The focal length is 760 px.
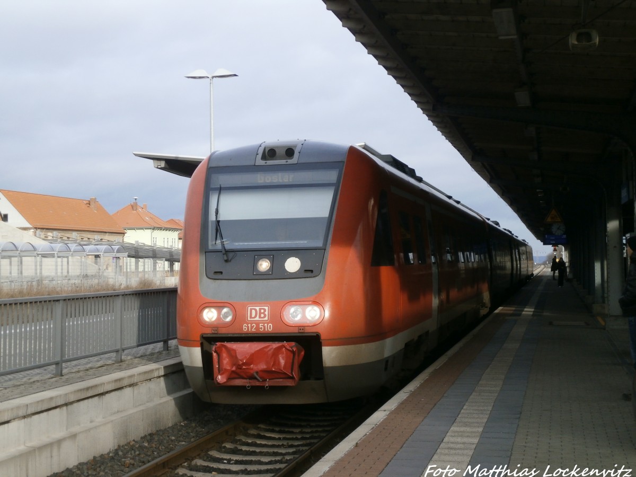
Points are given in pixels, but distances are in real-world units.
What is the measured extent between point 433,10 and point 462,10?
0.34 meters

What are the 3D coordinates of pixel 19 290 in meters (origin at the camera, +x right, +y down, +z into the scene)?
(-10.59, 1.85, 26.98)

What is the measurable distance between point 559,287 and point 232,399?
35460mm

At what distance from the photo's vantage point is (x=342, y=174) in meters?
8.01

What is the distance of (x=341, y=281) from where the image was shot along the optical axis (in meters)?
7.48

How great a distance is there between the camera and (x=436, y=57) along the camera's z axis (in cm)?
1100

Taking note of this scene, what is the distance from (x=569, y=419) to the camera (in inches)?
273

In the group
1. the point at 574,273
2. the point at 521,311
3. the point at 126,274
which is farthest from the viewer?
the point at 574,273

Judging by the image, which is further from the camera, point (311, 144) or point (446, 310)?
point (446, 310)

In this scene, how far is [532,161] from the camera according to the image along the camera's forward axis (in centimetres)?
1736

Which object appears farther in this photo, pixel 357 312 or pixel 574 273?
pixel 574 273

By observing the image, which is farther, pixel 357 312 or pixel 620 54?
pixel 620 54

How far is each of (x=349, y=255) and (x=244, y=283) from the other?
1102 millimetres

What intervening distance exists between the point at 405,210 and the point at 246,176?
219cm

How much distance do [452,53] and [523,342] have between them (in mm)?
5498

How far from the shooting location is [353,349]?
748 centimetres

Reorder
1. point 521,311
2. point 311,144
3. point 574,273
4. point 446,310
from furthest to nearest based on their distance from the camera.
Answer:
point 574,273, point 521,311, point 446,310, point 311,144

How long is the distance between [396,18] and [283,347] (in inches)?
177

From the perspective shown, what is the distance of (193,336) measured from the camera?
303 inches

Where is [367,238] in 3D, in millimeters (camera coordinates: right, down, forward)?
(508, -3, 7871)

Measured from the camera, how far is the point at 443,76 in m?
11.8

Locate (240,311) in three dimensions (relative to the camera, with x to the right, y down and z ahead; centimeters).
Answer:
(-77, 72, 752)

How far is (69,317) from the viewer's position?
8.68 meters
